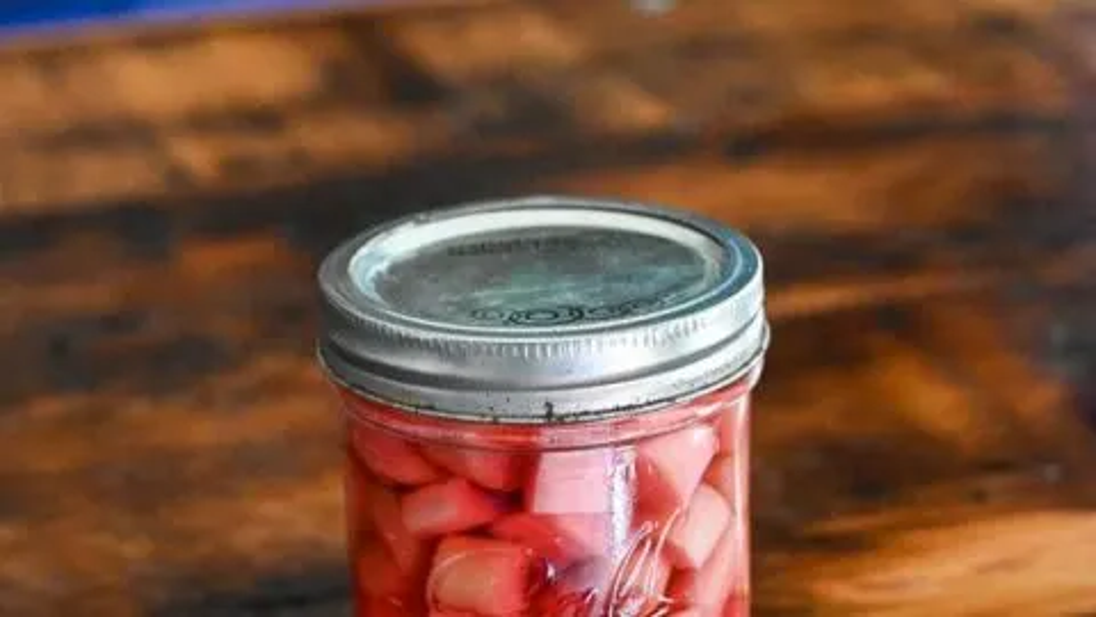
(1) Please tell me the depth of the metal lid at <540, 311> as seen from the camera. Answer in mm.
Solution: 615 mm
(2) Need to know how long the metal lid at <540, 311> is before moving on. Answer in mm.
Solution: 87 mm
